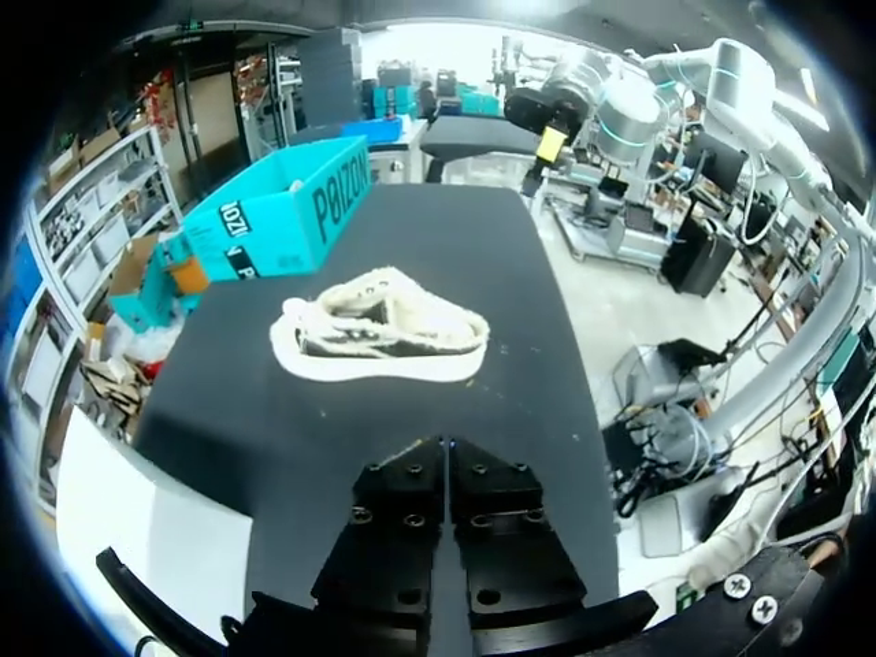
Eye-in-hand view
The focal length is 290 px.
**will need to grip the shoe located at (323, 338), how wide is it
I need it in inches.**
4.7

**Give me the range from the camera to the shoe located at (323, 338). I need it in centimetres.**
28.7

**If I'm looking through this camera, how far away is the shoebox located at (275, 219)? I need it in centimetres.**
36.7

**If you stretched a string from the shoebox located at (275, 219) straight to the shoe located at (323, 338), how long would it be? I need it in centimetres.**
24.1

